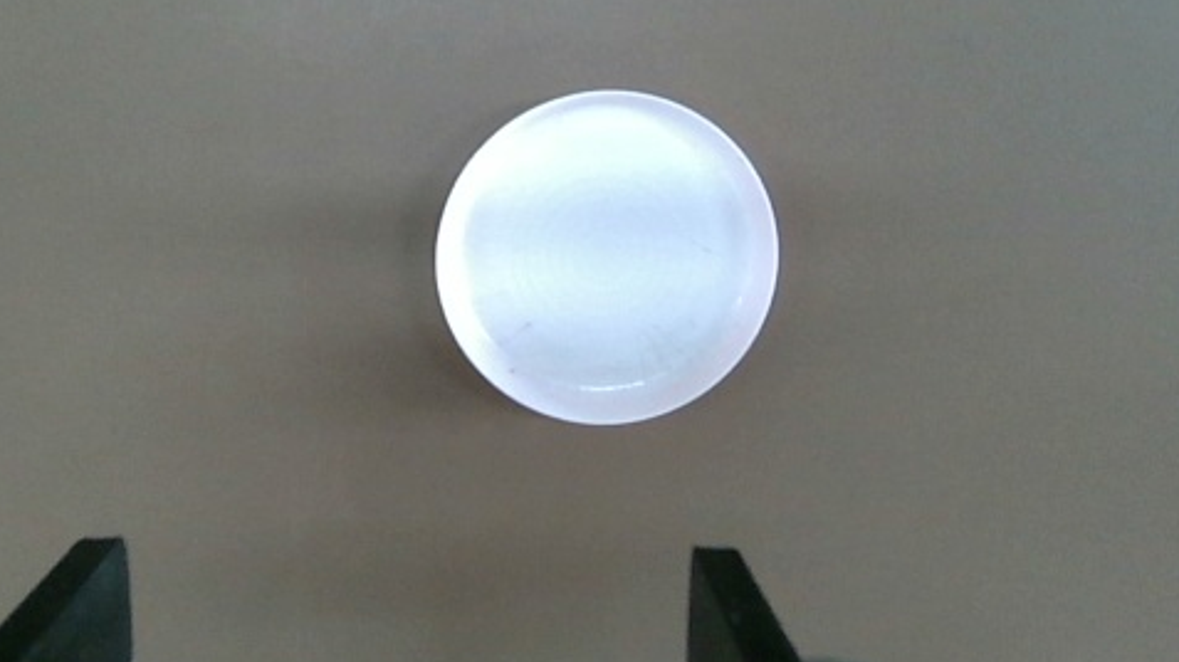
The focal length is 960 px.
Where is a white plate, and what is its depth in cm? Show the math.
Position in the image: (609, 228)
Opposite edges: (486, 377), (726, 138)
Size in pixels = sqrt((726 - 486)^2 + (377 - 138)^2) = 339 px
Actual size ≈ 18.4 cm
Distance = focal length * actual size / size in pixels = 960 * 18.4 / 339 = 52.1 cm
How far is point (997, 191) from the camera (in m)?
0.527
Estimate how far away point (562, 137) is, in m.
0.516
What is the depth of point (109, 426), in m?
0.553
